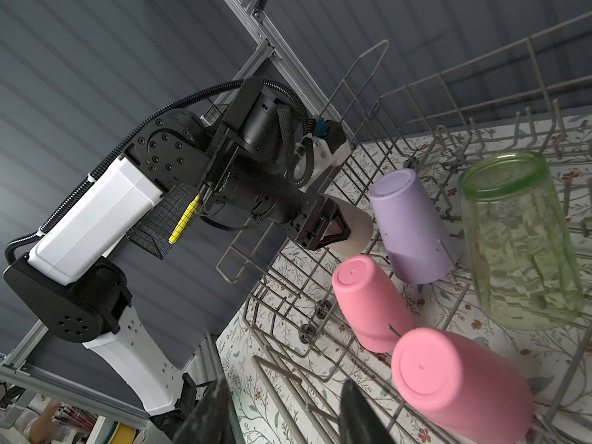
Comparing closeness to the camera, which of these claims is a mistake: the lilac plastic tumbler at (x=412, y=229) is nearer or the pink cup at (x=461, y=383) is nearer? -> the lilac plastic tumbler is nearer
Leaving out the nearer of the lilac plastic tumbler and the pink cup to the camera, is the pink cup the one left? -> no
If you crop this photo from the bottom edge upward, is the lilac plastic tumbler the last of the two to be cut away, compared with the pink cup? -> yes
Counting pixel columns from the left edge, does the pink cup come before the middle column? -> no
